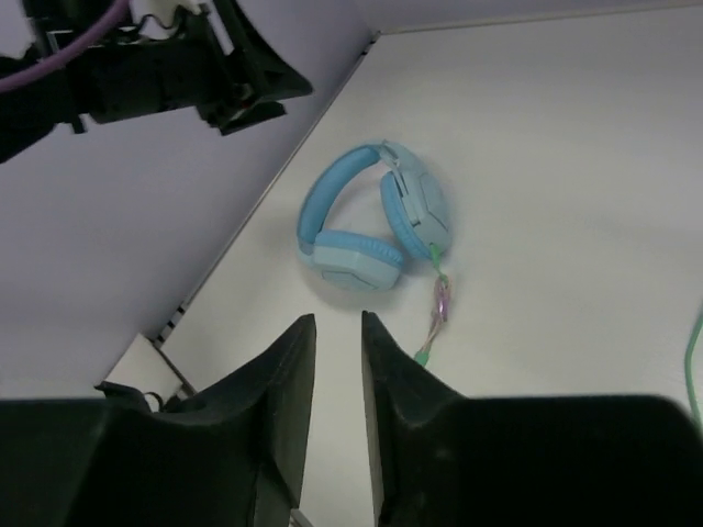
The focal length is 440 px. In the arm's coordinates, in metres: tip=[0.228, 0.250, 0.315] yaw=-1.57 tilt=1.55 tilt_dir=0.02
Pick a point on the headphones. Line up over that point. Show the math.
Headphones: at (353, 260)
Going straight down, the gripper lands at: (533, 480)
Error right in the image ≈ -0.114 m
Error up in the image ≈ 0.214 m
Image right, in the arm's axes = (cos(yaw), sin(yaw)) = (cos(-1.57), sin(-1.57)) = (0.001, -1.000)
Image up, in the arm's axes = (-sin(yaw), cos(yaw)) = (1.000, 0.001)
Move = error right × image right + error up × image up = -0.114 × (0.001, -1.000) + 0.214 × (1.000, 0.001) = (0.214, 0.114) m
New position = tip + move = (0.228, 0.250) + (0.214, 0.114) = (0.442, 0.364) m
Distance to move = √(0.214² + 0.114²) = 0.242 m
Lined up already (within 0.02 m)? 0.242 ≥ 0.02, so no
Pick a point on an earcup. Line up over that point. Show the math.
Earcup: at (393, 209)
Going straight down, the gripper lands at: (533, 480)
Error right in the image ≈ -0.058 m
Error up in the image ≈ 0.252 m
Image right, in the arm's axes = (cos(yaw), sin(yaw)) = (cos(-1.57), sin(-1.57)) = (0.001, -1.000)
Image up, in the arm's axes = (-sin(yaw), cos(yaw)) = (1.000, 0.001)
Move = error right × image right + error up × image up = -0.058 × (0.001, -1.000) + 0.252 × (1.000, 0.001) = (0.252, 0.058) m
New position = tip + move = (0.228, 0.250) + (0.252, 0.058) = (0.480, 0.308) m
Distance to move = √(0.252² + 0.058²) = 0.259 m
Lined up already (within 0.02 m)? 0.259 ≥ 0.02, so no
